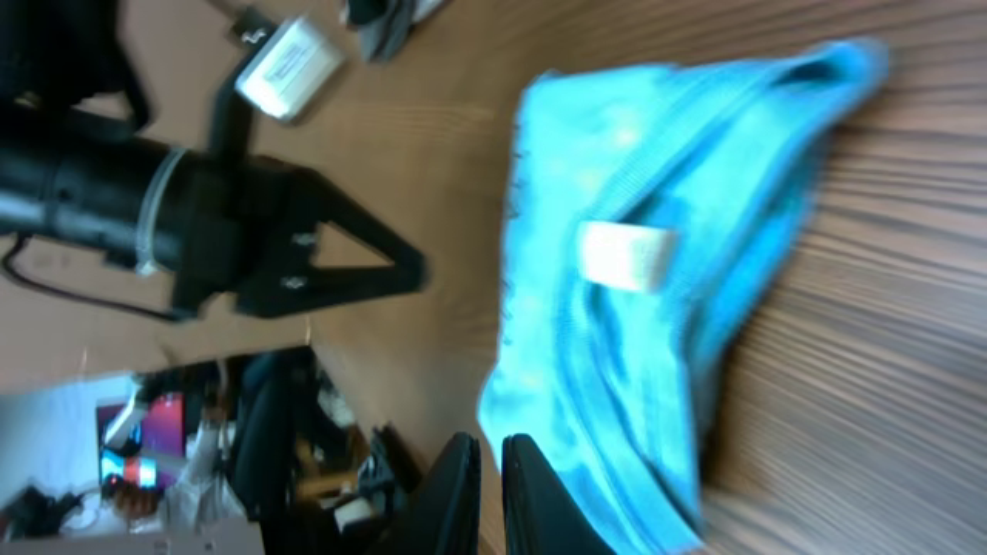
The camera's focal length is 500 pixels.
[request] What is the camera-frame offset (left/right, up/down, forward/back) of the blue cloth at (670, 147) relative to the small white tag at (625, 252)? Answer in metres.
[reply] 0.015m right, then 0.041m up, then 0.012m back
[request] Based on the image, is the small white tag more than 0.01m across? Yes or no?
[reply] yes
